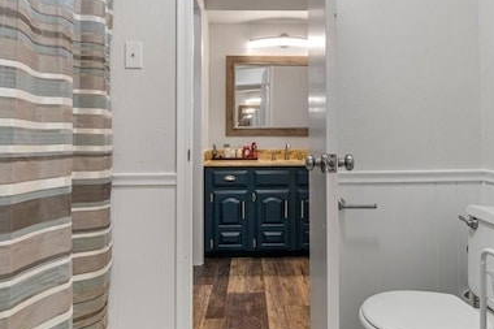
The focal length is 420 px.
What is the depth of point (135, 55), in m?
1.881
